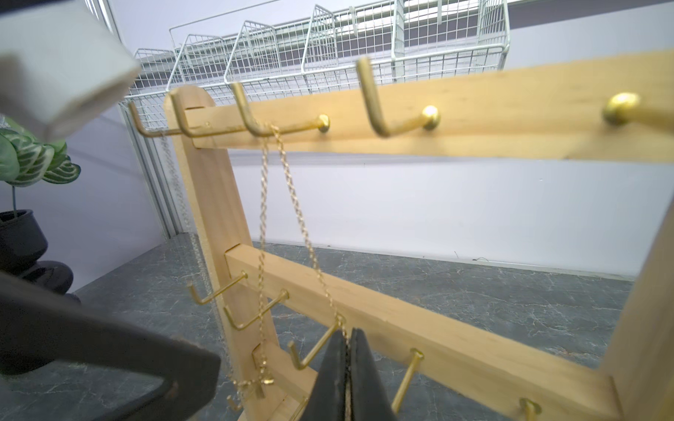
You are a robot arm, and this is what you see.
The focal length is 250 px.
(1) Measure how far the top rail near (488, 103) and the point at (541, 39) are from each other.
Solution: 41.4 cm
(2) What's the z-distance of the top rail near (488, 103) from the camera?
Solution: 6.3 cm
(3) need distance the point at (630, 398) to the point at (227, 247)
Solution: 18.7 cm
